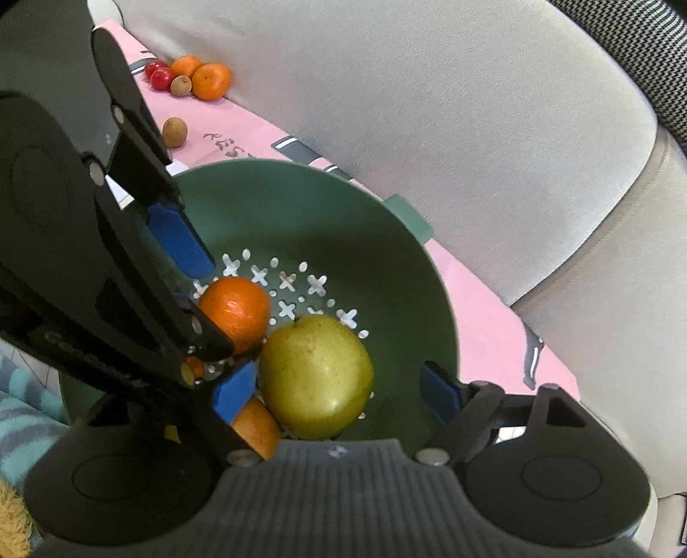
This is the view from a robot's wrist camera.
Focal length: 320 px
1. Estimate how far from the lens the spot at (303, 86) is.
28.0 centimeters.
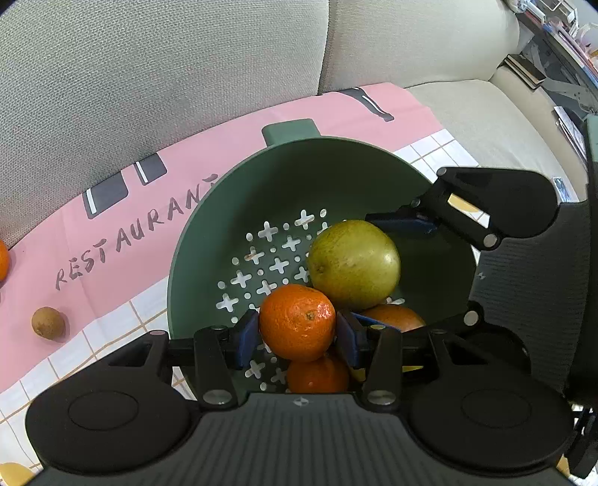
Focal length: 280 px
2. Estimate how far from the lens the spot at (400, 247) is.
22.1 centimeters.
